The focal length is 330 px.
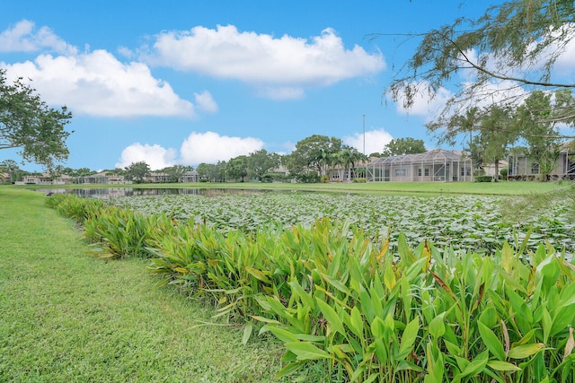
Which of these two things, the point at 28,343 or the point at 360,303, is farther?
the point at 28,343

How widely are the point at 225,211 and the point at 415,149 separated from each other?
43.4 meters

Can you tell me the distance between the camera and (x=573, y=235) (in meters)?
3.74

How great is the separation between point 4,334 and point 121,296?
2.59 ft

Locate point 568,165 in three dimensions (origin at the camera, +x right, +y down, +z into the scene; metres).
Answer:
(18.34, -1.70, 21.47)

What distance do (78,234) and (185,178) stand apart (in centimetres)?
6457

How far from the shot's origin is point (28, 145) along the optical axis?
15703 millimetres

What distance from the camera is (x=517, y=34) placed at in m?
2.93

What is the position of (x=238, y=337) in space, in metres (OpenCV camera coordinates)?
(-0.31, 0.92, 2.07)

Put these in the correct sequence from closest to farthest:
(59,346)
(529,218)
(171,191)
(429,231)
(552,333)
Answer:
(552,333) < (59,346) < (529,218) < (429,231) < (171,191)

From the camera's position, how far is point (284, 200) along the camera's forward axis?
1002 centimetres

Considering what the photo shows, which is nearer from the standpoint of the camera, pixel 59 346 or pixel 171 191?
pixel 59 346

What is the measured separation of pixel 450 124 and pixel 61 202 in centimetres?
1134

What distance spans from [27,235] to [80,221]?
84.5 inches

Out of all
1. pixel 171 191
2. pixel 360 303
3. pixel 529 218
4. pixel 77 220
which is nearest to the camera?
pixel 360 303

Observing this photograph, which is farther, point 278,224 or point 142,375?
point 278,224

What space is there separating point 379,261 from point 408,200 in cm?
737

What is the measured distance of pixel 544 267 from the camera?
4.24 ft

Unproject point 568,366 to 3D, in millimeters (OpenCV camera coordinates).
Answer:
(925, 577, 1082)

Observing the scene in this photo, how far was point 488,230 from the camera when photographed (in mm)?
3787

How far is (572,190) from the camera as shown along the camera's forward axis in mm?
2684

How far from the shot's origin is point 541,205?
2799mm

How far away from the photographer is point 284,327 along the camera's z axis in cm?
159
